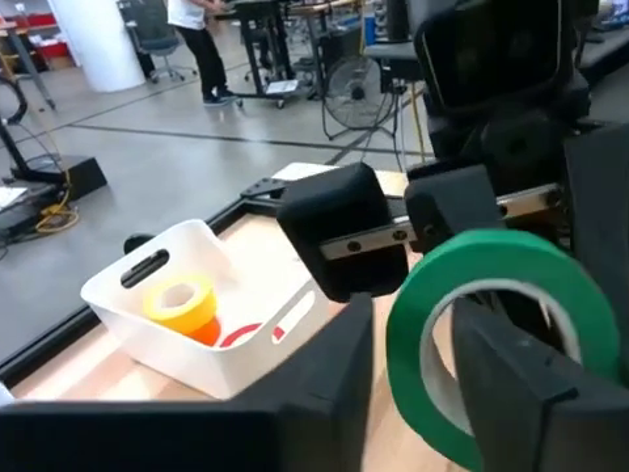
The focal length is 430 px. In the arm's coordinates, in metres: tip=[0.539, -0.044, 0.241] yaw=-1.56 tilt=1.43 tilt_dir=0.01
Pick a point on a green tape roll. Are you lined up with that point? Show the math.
Green tape roll: pixel (492, 260)
Where the gripper would land, going straight down: (413, 326)
Offset right in the picture: about 0.020 m
Offset up in the picture: about 0.005 m
Picture right, in the arm's axes = (cos(yaw), sin(yaw)) = (cos(-1.56), sin(-1.56)) = (0.011, -1.000)
Picture up, in the arm's axes = (-sin(yaw), cos(yaw)) = (1.000, 0.011)
Move = offset right * picture right + offset up * picture up = 0.020 * (0.011, -1.000) + 0.005 * (1.000, 0.011) = (0.005, -0.020) m
Target = tip + move = (0.539, -0.044) + (0.005, -0.020) = (0.544, -0.064) m
Distance to move = sqrt(0.005^2 + (-0.020)^2) = 0.021 m
Lined up (within 0.02 m)? 0.021 >= 0.02, so no
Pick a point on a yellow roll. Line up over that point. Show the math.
Yellow roll: pixel (180, 302)
Where the gripper would land, going straight down: (413, 326)
Offset right in the picture: about -0.200 m
Offset up in the picture: about 0.240 m
Picture right, in the arm's axes = (cos(yaw), sin(yaw)) = (cos(-1.56), sin(-1.56)) = (0.011, -1.000)
Picture up, in the arm's axes = (-sin(yaw), cos(yaw)) = (1.000, 0.011)
Move = offset right * picture right + offset up * picture up = -0.200 * (0.011, -1.000) + 0.240 * (1.000, 0.011) = (0.238, 0.203) m
Target = tip + move = (0.539, -0.044) + (0.238, 0.203) = (0.777, 0.159) m
Distance to move = sqrt(0.238^2 + 0.203^2) = 0.313 m
Lined up before the move (within 0.02 m)? 0.313 >= 0.02, so no
